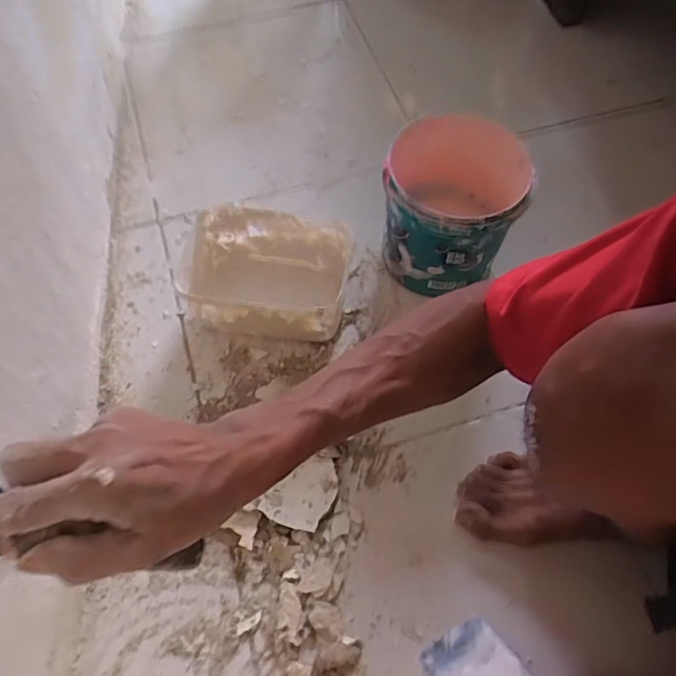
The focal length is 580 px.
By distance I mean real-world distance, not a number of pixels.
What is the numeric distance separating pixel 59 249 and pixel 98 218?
0.144 meters

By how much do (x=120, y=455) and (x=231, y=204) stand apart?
0.585 meters

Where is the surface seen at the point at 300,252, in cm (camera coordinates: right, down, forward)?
(-4.7, -10.9, 74.6)

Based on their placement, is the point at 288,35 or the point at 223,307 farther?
the point at 288,35

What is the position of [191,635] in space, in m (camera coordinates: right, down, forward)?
(-0.143, 0.292, 0.570)

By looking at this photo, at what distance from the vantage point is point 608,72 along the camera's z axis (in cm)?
106.6

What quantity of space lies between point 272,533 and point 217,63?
2.565ft

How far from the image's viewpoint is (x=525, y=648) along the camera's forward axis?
1.857 ft

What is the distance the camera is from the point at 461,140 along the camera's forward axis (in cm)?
67.3

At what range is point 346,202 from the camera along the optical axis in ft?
2.748

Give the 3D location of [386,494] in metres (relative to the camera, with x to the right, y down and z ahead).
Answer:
(0.052, 0.170, 0.630)

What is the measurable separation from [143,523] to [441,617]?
0.397 meters

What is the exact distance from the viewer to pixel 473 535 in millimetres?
599

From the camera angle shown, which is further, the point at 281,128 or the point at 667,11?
the point at 667,11

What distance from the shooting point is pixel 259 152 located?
2.819 ft

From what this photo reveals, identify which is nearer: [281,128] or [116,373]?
[116,373]

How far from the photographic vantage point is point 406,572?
0.593m

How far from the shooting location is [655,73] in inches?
43.59

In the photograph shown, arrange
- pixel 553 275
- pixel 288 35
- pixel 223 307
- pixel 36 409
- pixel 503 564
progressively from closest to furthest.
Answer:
pixel 553 275, pixel 36 409, pixel 503 564, pixel 223 307, pixel 288 35

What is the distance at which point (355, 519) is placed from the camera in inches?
24.12

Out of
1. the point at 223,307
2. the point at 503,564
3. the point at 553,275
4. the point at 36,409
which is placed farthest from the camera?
the point at 223,307

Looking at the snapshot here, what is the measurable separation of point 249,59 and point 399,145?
46.6 centimetres

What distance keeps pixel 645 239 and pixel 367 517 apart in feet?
1.366
